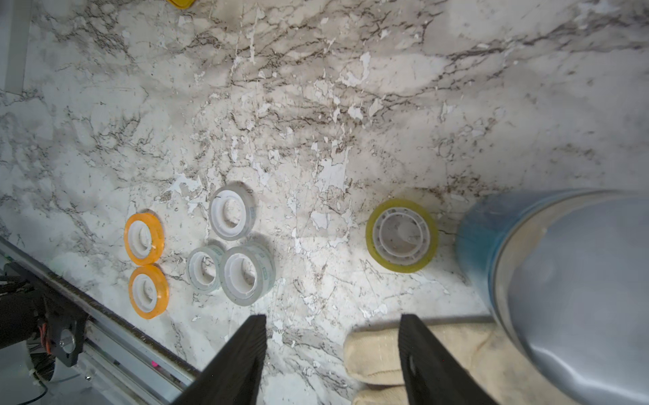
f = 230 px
Prompt: Does the hand have to go higher or lower in its camera image to point at the blue tin @ (561, 280)?
Response: Up.

Prompt: does the tool need to go right to center on the blue tin @ (561, 280)
Write 1 for yes and 0 for no.
Response: 1

